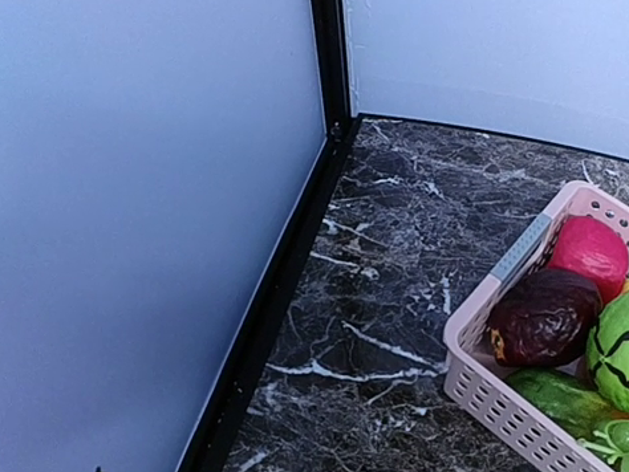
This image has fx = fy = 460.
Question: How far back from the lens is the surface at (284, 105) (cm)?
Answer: About 45 cm

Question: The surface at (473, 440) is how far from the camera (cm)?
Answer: About 30 cm

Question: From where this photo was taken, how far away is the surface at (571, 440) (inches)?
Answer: About 8 in

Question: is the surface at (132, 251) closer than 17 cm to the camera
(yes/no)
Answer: No

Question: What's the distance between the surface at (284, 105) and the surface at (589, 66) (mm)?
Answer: About 358 mm

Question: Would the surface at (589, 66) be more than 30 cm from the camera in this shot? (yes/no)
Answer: Yes

